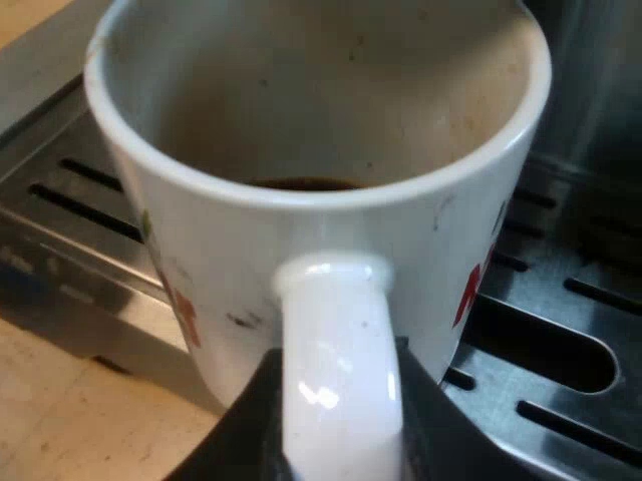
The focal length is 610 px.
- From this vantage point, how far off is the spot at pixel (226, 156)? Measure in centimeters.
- Approx. 17.2 cm
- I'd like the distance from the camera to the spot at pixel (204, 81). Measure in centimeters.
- Approx. 15.2 cm
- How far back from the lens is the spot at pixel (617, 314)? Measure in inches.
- Approx. 7.5 in
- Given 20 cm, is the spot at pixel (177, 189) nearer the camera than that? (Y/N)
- Y
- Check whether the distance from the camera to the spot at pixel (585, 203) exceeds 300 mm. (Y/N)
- N
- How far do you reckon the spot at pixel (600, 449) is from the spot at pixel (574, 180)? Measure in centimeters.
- Approx. 10.0 cm
